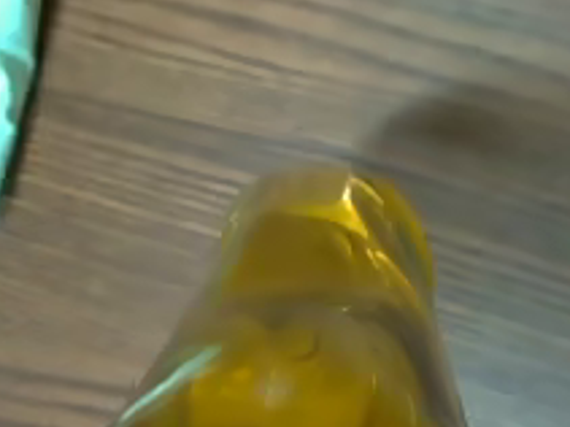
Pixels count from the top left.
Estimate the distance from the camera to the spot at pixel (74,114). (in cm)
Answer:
28.3 cm
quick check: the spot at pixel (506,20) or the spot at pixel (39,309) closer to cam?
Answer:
the spot at pixel (506,20)
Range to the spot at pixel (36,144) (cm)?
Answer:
29.1 cm
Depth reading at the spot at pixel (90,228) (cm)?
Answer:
29.1 cm
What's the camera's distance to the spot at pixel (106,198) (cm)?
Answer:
28.6 cm
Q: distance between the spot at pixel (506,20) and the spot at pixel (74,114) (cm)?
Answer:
13.9 cm
